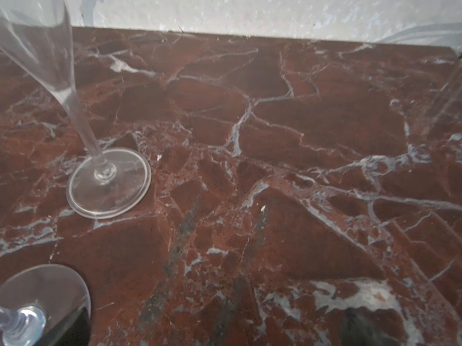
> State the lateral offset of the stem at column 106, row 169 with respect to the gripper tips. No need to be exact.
Left by 85 millimetres
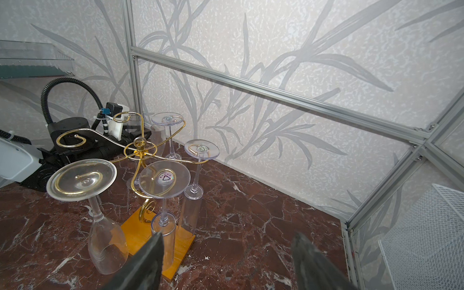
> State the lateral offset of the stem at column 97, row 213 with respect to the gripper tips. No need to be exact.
Left by 193 millimetres
